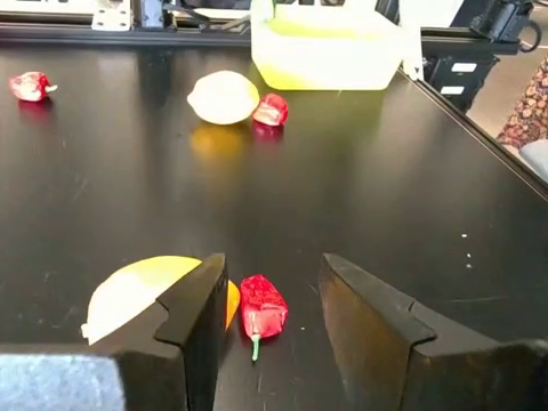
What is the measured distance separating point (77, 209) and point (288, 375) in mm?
195

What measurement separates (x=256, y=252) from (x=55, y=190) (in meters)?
0.169

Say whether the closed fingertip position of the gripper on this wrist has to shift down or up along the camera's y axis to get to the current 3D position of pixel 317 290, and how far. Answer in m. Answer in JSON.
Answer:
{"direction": "down", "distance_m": 0.038}

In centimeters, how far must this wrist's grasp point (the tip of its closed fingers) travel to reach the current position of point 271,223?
18.5

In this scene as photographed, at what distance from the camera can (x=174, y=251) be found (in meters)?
0.258

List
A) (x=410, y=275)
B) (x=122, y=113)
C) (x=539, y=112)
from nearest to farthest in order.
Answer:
(x=410, y=275)
(x=122, y=113)
(x=539, y=112)

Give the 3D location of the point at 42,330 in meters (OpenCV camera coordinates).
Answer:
(-0.134, 0.072, 0.202)

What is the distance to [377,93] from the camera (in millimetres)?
500

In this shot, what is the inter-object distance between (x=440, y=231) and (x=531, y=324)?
8.9 cm

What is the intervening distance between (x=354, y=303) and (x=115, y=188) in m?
0.261

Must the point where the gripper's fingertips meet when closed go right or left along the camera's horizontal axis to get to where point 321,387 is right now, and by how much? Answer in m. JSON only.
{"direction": "right", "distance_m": 0.025}

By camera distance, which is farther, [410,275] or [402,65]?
[402,65]

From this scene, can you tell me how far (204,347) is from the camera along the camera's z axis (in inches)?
2.76

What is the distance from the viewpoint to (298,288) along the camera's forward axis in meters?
0.253

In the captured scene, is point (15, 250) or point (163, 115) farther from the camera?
point (163, 115)

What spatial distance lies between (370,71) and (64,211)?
39.6cm

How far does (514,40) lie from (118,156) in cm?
72.6

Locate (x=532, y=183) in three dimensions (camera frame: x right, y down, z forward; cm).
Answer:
(26.1, -2.2, 39.3)

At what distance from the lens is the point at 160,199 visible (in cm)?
29.5

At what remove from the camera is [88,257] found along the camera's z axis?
243 mm

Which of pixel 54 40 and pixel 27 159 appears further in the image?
pixel 54 40

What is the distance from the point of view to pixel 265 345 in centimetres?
21.9

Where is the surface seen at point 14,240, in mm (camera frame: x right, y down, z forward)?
(-181, 24, 242)

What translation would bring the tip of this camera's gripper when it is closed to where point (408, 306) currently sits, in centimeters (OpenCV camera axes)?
(2.5, 0.0, -3.5)

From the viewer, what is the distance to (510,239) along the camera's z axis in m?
0.325

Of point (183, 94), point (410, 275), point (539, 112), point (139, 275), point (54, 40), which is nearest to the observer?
point (139, 275)

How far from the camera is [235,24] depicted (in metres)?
0.561
